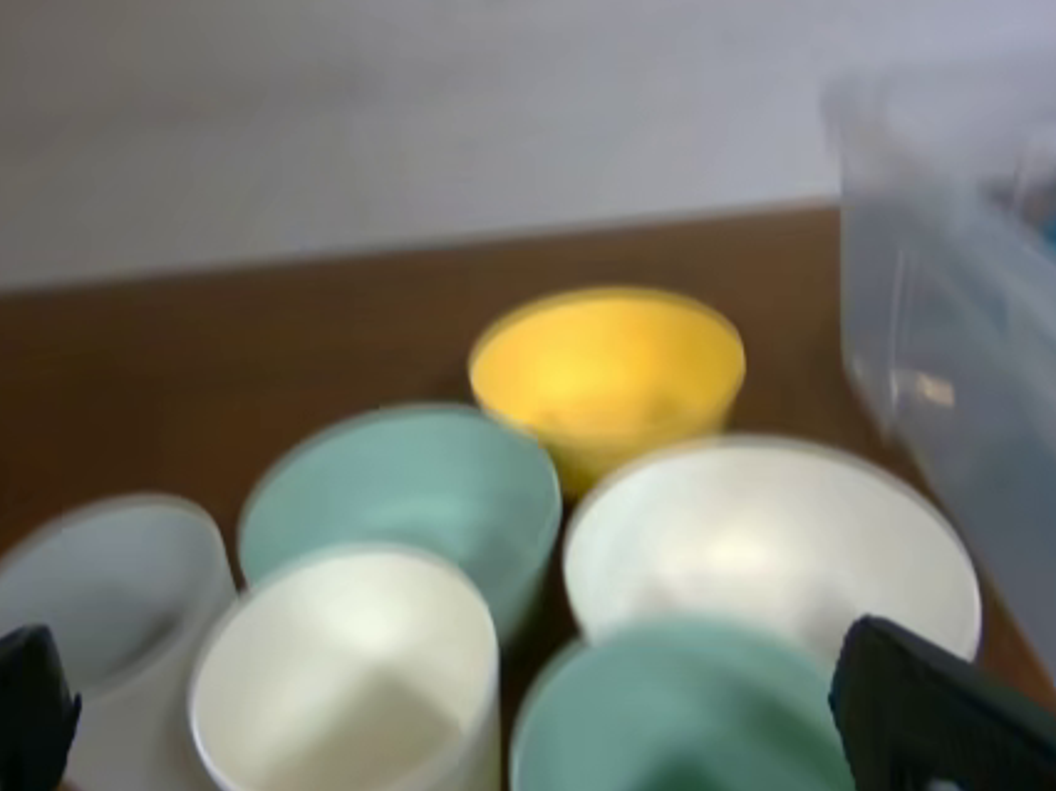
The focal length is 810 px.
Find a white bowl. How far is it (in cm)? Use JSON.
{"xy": [752, 529], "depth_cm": 29.9}
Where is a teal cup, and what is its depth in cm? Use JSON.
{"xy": [417, 477], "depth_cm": 35.1}
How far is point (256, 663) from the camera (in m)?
0.21
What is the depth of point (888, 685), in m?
0.09
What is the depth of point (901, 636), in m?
0.09
